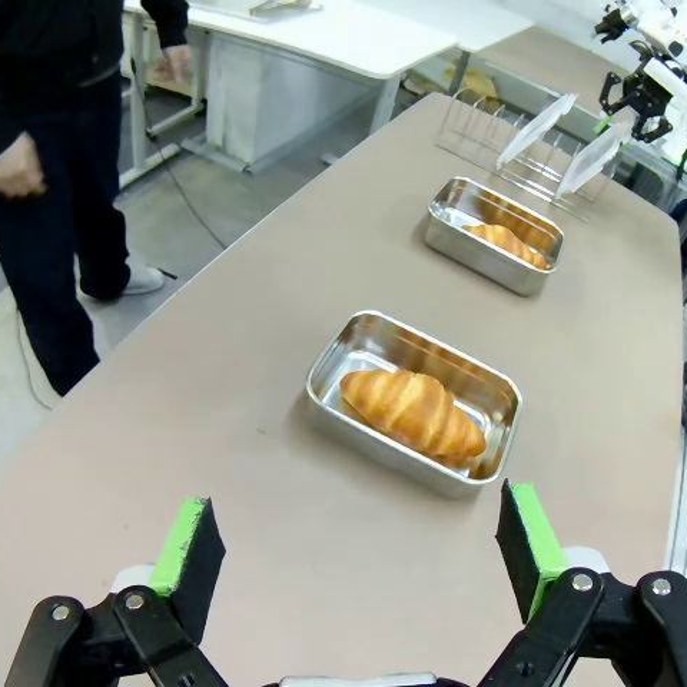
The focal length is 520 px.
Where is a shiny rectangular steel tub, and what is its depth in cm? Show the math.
Pixel: (371, 342)
Edge pixels: (384, 464), (444, 345)
Size in the image = sqrt((444 - 384)^2 + (464 - 345)^2) = 133 px
True size ≈ 12.6 cm
Depth = focal length * true size / size in the image = 520 * 12.6 / 133 = 49.3 cm
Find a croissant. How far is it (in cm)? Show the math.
Pixel: (402, 404)
Edge pixels: (347, 375), (484, 444)
Size in the image = sqrt((484 - 347)^2 + (444 - 375)^2) = 153 px
True size ≈ 14.3 cm
Depth = focal length * true size / size in the image = 520 * 14.3 / 153 = 48.6 cm
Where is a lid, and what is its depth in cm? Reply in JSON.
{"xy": [587, 163], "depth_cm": 75.9}
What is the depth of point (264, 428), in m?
0.459
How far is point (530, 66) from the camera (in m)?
1.666
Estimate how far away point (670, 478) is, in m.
0.513
